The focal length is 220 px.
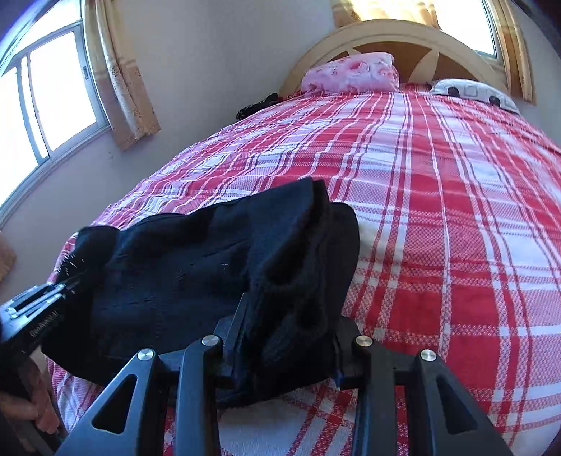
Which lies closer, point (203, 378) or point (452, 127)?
point (203, 378)

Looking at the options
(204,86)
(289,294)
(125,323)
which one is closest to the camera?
(289,294)

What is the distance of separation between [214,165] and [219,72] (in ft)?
5.80

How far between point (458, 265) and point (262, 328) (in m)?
0.14

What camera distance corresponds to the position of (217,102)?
1611 mm

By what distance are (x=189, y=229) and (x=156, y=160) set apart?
56.69 inches

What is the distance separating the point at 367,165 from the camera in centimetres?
25.8

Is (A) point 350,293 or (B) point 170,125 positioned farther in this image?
(B) point 170,125

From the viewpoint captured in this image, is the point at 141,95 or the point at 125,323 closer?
the point at 125,323

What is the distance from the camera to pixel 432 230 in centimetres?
15.3

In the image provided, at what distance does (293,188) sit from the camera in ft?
0.46

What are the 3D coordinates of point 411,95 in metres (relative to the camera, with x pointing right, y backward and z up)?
(0.589, -0.742, 0.613)

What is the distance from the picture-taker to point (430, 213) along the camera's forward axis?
16.8 cm

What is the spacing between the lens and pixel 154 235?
166 mm

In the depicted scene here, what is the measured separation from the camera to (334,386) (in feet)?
0.29

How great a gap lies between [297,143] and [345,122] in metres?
0.15

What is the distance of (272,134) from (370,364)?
18.91 inches

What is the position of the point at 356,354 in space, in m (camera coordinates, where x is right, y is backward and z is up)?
(0.028, -0.069, -0.047)

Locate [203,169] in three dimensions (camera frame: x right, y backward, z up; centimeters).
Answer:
(-15.3, -41.2, 11.8)

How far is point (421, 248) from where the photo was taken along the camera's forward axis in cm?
14.3

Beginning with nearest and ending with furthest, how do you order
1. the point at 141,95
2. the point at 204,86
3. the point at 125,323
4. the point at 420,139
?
the point at 125,323 → the point at 420,139 → the point at 141,95 → the point at 204,86

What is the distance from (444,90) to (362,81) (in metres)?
0.48

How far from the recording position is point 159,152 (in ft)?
4.23
